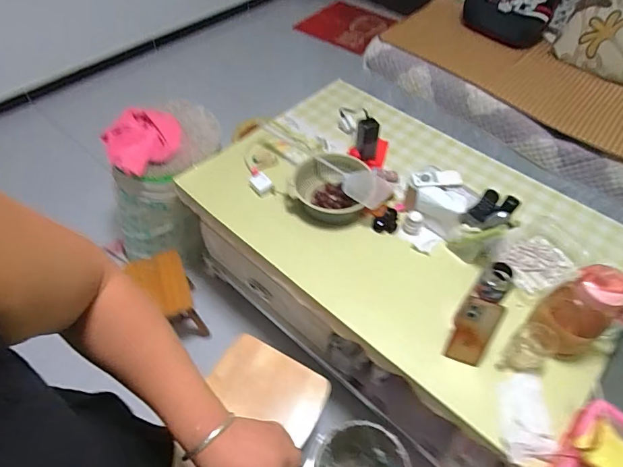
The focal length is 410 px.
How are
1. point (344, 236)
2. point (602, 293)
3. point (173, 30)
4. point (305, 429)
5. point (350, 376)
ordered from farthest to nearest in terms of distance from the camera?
1. point (173, 30)
2. point (350, 376)
3. point (344, 236)
4. point (305, 429)
5. point (602, 293)

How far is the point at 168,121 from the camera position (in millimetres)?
1245

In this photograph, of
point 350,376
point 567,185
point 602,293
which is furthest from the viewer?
point 567,185

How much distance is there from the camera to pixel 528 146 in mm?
1642

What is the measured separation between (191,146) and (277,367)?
701 mm

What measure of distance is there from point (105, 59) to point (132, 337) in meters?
2.359

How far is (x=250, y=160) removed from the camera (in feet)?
4.019

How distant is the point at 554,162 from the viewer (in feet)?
5.309

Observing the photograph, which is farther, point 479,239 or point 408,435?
point 408,435

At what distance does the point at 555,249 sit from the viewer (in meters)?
1.093

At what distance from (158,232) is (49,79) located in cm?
156.6

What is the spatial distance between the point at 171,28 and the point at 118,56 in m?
0.343

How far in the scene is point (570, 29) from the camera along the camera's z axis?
74.95 inches

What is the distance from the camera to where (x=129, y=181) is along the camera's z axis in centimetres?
121.8

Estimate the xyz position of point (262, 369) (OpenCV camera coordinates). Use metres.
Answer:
(-0.127, 0.352, 1.066)

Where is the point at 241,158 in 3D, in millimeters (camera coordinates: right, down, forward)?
(-211, -223, 1233)

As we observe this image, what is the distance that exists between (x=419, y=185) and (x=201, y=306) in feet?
2.855

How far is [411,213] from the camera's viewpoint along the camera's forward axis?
1092 mm

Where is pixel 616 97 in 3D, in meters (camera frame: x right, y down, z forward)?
(1.314, -0.585, 1.771)

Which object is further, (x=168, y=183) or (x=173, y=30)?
(x=173, y=30)

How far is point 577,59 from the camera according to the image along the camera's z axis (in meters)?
1.833

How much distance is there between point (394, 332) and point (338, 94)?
879 millimetres

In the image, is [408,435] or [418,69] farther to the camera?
[418,69]
